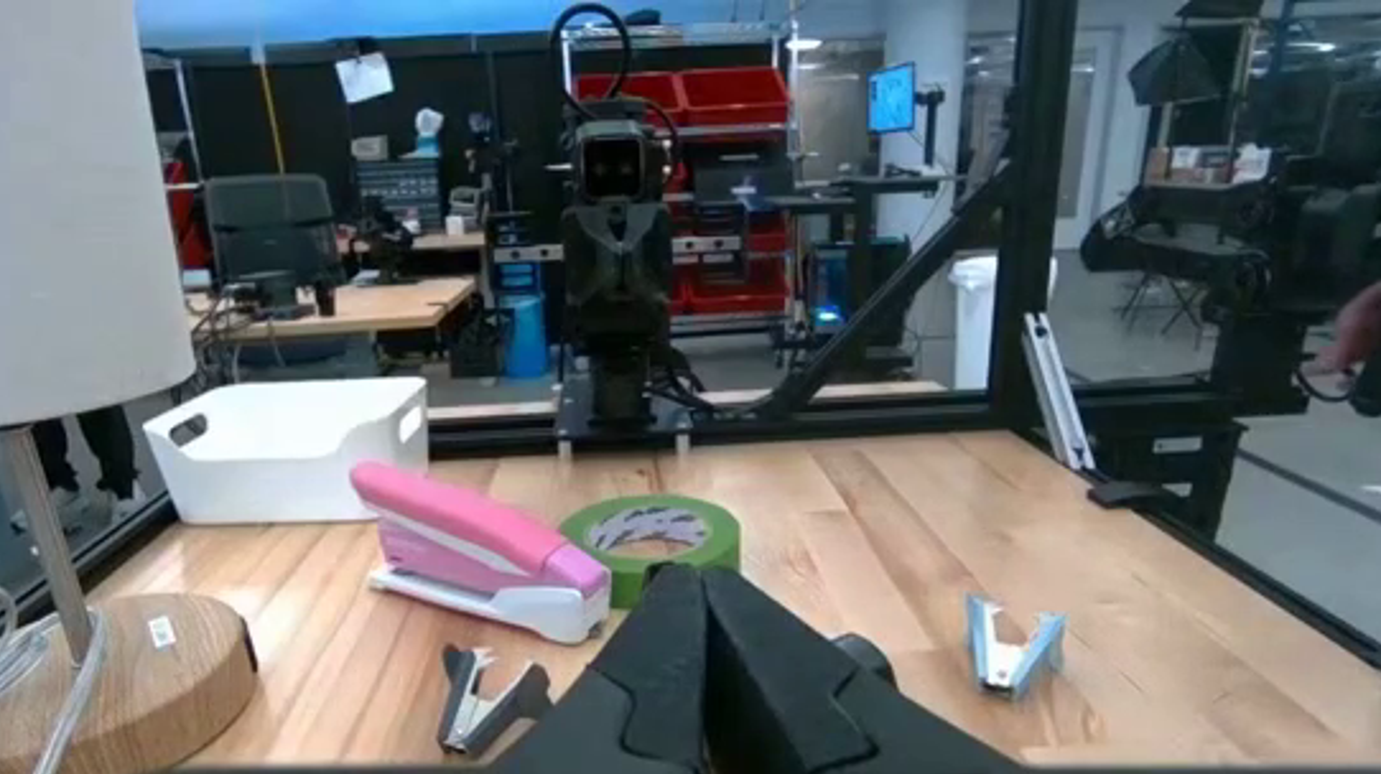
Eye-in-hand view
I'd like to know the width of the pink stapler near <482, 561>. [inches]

Probably around 2.6 in.

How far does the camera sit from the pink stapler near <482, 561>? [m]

It's 0.473 m away.

